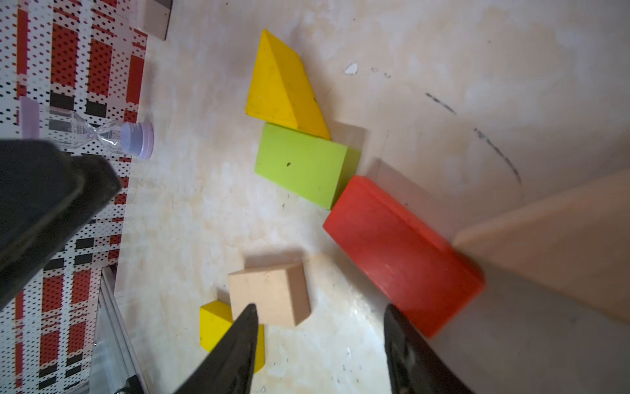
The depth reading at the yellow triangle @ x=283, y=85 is 10 centimeters.
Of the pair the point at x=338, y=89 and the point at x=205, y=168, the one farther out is the point at x=205, y=168.
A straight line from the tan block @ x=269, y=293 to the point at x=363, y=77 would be 12 centimeters long.
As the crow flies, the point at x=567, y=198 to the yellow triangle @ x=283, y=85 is 11 centimeters.
